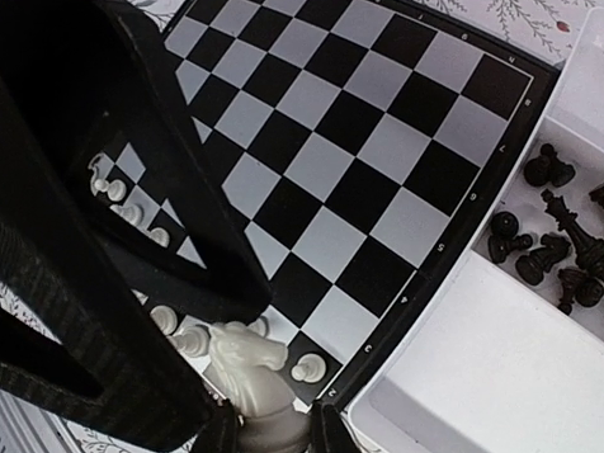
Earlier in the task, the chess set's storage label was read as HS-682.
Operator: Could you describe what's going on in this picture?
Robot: A black gripper is holding a white chess knight near the edge of a black and white chessboard. Some other white pieces are on the board, while dark pieces lie in a white tray beside it. Everything rests on a light cloth with a printed pattern.
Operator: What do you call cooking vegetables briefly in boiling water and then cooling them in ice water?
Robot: Blanching
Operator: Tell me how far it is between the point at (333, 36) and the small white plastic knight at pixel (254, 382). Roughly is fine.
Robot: Around 233 mm.
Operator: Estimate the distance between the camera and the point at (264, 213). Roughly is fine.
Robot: It's roughly 255 mm from the lens.
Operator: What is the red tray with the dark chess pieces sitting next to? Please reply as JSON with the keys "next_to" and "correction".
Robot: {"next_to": "the chessboard", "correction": "The tray is white, not red."}
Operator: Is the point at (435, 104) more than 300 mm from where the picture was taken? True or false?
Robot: False
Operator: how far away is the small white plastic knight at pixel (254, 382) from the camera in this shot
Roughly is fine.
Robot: Close to 88 mm.
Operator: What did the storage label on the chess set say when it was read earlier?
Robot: The storage label read HS-682.
